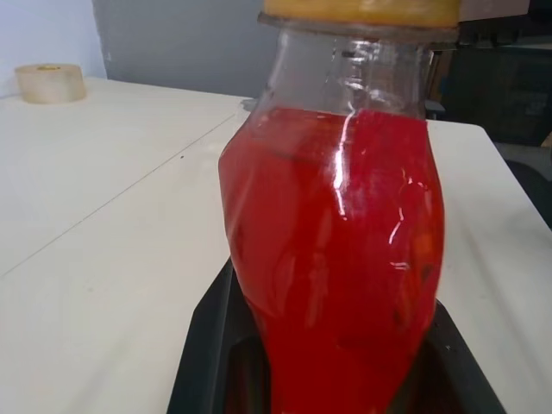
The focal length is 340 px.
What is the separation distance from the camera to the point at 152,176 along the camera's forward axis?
365 millimetres

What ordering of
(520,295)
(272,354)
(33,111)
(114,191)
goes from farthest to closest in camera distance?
(33,111) → (114,191) → (520,295) → (272,354)

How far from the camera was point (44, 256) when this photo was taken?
251mm

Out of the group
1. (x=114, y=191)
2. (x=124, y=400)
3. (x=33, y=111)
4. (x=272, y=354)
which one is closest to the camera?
(x=272, y=354)

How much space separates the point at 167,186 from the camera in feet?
1.14

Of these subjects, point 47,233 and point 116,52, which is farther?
point 116,52

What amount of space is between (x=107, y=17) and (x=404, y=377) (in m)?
0.85

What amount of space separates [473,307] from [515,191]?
0.705ft

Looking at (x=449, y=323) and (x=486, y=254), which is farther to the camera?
(x=486, y=254)

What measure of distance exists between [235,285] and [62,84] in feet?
2.15

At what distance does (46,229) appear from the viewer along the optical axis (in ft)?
0.91

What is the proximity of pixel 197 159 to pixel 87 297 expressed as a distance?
21.9 centimetres

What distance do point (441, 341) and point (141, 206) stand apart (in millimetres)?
297

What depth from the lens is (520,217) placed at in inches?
12.71

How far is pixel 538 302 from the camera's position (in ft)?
0.76

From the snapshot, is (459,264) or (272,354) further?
(459,264)

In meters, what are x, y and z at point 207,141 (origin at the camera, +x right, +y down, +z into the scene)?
(-0.092, -0.090, 0.455)

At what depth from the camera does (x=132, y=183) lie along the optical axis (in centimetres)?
34.9

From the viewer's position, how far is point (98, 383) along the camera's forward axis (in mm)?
174

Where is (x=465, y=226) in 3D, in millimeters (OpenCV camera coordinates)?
(172, 16, 308)

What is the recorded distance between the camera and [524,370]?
0.19 meters

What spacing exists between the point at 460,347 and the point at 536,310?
0.22 metres

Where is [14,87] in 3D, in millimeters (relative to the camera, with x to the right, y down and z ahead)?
(-470, -218, 603)
